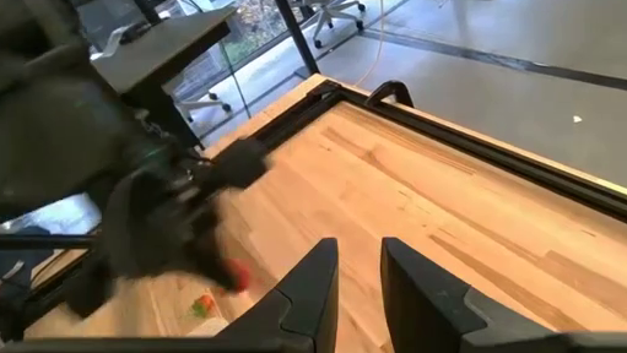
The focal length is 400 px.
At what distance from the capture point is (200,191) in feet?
1.00

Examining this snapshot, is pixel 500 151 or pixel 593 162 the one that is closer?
pixel 500 151

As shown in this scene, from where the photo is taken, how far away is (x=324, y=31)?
356.5cm

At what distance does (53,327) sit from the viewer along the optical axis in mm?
676

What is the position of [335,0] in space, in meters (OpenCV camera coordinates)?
(0.198, -1.550, 3.551)

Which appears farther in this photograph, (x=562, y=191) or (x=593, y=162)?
(x=593, y=162)

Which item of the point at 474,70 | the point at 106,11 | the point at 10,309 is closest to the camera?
the point at 10,309

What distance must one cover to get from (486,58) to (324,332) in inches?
101.29

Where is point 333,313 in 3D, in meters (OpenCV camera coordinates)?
(0.004, 0.029, 0.084)

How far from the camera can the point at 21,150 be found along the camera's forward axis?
217 mm

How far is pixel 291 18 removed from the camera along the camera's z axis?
8.933 feet

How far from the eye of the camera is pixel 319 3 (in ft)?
10.99

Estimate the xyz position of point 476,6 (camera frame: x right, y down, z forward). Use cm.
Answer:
(116.5, -121.0, 283.2)

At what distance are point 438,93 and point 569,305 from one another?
204.3 centimetres

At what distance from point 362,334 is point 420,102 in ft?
6.63

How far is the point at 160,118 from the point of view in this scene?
1136 mm

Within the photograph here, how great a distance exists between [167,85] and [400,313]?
121.2cm

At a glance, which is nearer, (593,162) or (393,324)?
(393,324)

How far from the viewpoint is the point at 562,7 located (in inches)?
93.14

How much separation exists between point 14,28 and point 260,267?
412 mm

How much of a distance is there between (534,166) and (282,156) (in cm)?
44.3

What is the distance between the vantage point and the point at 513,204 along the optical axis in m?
0.48

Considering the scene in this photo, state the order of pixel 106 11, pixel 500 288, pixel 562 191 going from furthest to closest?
1. pixel 106 11
2. pixel 562 191
3. pixel 500 288
